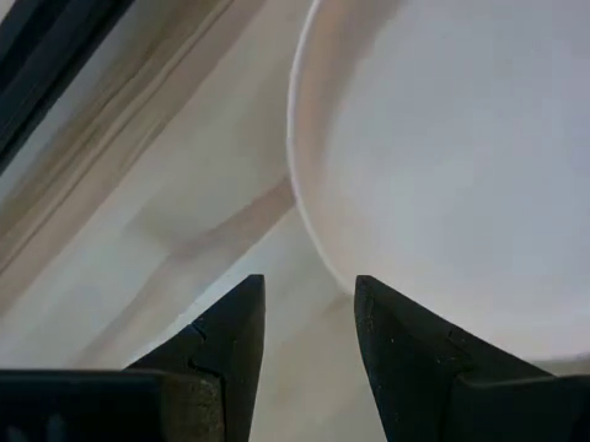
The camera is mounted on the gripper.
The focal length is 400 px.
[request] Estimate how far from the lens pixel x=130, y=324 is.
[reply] 17.8 cm
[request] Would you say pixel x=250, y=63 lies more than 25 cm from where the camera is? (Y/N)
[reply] N
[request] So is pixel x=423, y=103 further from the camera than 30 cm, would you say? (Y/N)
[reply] N
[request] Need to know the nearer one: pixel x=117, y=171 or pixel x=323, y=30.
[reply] pixel x=323, y=30
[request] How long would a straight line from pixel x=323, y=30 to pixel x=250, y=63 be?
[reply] 3.0 cm
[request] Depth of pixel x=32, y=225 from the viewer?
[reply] 16.3 cm
